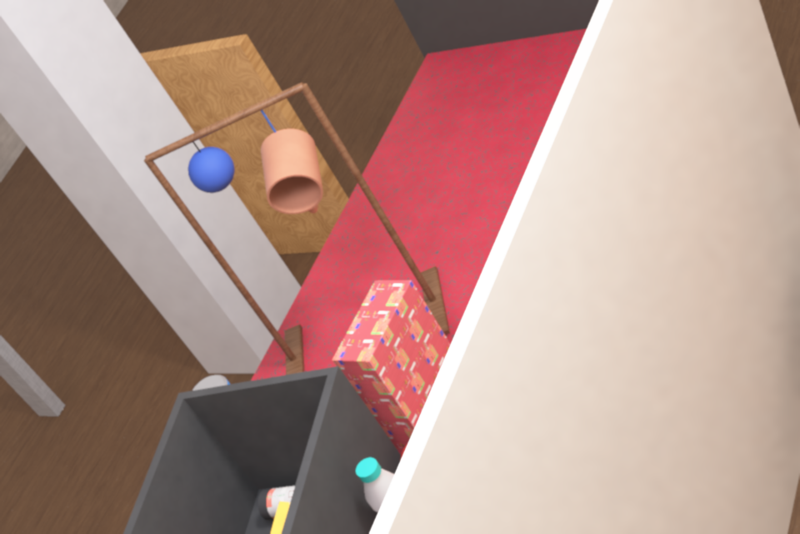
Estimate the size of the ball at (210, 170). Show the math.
Physical span ~ 6.4 cm
Edges: (210, 147), (210, 192)
Apparent span = 192 - 147 = 45 px
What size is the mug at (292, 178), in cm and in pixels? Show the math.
Physical span ~ 11.9 cm
Edges: (286, 130), (297, 213)
Apparent span = sqrt((297 - 286)**2 + (213 - 130)**2) = 84 px
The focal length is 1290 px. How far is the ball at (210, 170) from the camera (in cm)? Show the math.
Depth = focal length * physical span / apparent span = 1290 * 6.4 / 45 = 183.5 cm
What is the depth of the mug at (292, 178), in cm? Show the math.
Depth = focal length * physical span / apparent span = 1290 * 11.9 / 84 = 182.8 cm
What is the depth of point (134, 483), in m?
3.184
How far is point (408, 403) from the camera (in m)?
1.790
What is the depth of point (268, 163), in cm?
180.8
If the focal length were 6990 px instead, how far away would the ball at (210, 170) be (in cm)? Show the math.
Depth = focal length * physical span / apparent span = 6990 * 6.4 / 45 = 994.1 cm
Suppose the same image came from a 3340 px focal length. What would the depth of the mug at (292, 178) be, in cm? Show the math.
Depth = focal length * physical span / apparent span = 3340 * 11.9 / 84 = 473.2 cm
